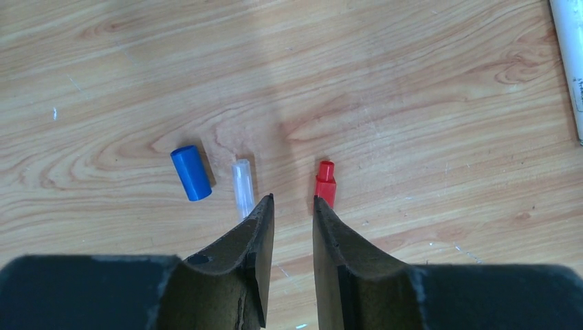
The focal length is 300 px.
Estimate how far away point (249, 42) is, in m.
0.162
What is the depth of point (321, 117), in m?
0.176
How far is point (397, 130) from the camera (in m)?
0.179
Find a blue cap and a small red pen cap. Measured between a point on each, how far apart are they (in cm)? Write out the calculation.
Blue cap: pixel (187, 161), depth: about 17.0 cm
Small red pen cap: pixel (326, 189), depth: about 18.3 cm
Gap across the image: about 8.3 cm
Depth gap = 18.3 - 17.0 = 1.3 cm
Distance = sqrt(gap across the image^2 + depth gap^2) = sqrt(8.3^2 + 1.3^2) = 8.4 cm
